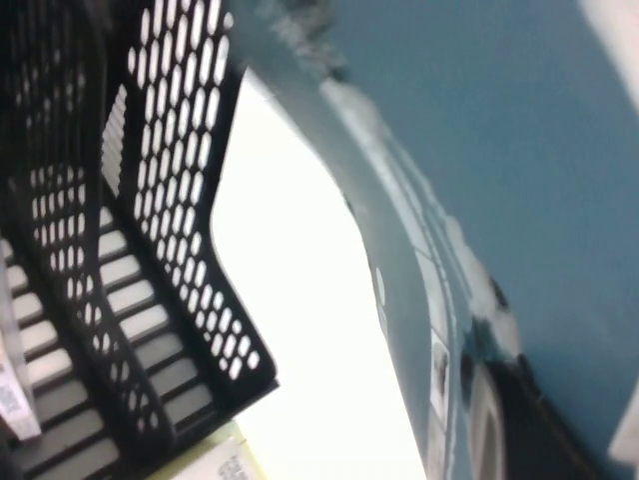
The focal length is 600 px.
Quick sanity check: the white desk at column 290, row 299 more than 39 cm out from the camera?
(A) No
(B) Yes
B

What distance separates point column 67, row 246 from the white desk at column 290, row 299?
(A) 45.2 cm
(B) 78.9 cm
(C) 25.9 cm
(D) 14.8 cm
C

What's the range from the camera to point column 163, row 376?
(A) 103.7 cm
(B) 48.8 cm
B

